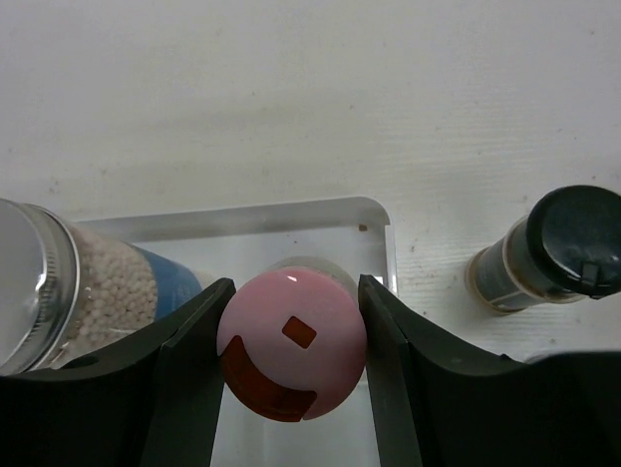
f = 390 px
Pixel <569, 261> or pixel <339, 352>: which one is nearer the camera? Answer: pixel <339, 352>
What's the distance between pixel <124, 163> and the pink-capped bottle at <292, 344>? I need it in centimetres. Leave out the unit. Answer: 24.6
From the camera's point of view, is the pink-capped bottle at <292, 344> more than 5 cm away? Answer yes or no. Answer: yes
